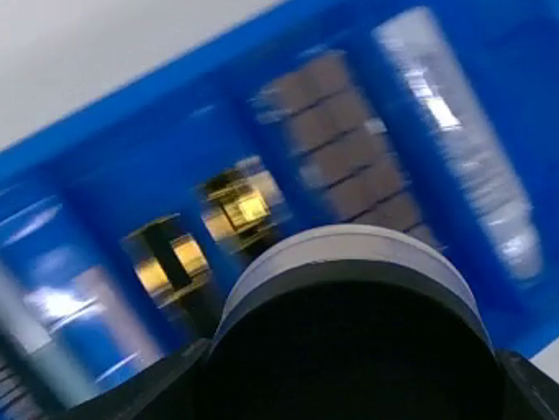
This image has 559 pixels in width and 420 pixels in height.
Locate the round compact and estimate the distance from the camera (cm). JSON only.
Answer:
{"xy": [345, 365], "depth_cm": 12.0}

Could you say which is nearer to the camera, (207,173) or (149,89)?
(149,89)

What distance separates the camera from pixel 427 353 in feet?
0.39

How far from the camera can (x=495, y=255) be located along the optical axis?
330 mm

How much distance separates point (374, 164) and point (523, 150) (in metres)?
0.10

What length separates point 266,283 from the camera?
128 mm

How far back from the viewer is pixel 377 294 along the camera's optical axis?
0.12 meters

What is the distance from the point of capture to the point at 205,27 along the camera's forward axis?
356mm

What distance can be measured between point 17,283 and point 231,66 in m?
0.15

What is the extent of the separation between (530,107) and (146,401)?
30.3cm

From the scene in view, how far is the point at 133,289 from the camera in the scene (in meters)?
0.33

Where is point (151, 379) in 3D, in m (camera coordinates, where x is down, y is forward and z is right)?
(0.031, 0.119, -0.023)

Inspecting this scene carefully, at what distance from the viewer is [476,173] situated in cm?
32.7

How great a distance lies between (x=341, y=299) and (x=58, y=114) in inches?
10.28

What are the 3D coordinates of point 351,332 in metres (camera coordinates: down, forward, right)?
(0.023, 0.119, 0.014)

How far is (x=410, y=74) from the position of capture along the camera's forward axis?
324 millimetres

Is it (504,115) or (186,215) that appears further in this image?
(504,115)

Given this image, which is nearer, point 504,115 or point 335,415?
point 335,415
